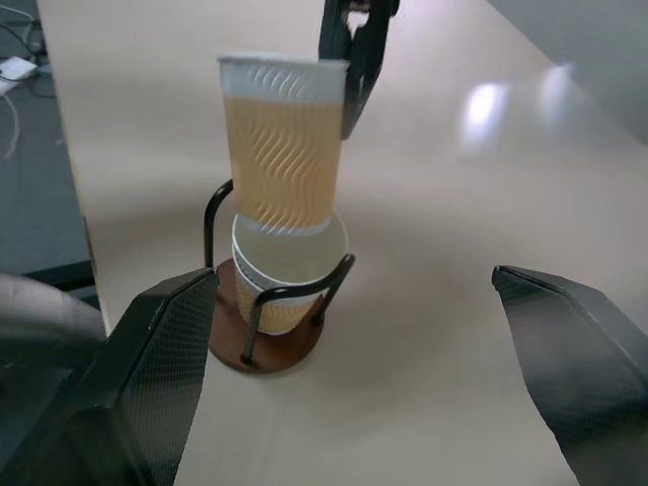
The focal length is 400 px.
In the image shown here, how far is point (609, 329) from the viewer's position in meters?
0.067

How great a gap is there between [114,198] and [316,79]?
26.7 cm

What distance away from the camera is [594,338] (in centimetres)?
6.8

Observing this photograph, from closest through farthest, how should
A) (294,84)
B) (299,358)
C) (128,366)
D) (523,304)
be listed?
(128,366)
(523,304)
(294,84)
(299,358)

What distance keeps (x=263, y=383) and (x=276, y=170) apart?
0.177m

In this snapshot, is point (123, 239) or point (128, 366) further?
point (123, 239)

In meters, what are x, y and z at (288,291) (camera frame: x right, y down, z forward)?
(-0.018, 0.028, 0.231)

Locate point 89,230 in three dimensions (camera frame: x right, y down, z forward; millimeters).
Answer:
(-197, -11, 341)

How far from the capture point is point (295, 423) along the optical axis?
291mm

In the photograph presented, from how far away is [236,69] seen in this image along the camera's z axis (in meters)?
0.167

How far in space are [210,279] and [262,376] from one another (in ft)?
0.741

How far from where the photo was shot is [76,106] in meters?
0.411

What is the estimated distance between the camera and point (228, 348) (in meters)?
0.304

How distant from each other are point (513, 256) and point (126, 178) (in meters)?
0.407

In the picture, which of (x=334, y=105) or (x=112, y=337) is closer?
(x=112, y=337)

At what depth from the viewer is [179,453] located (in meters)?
0.075

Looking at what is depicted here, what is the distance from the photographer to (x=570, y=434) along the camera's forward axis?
7.3cm
